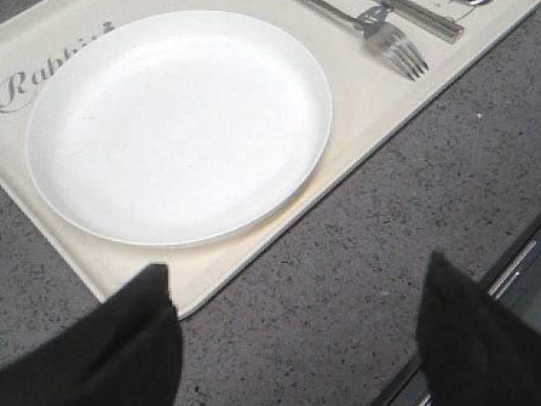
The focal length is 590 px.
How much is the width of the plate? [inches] 7.2 in
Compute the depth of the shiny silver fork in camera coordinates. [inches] 15.5 in
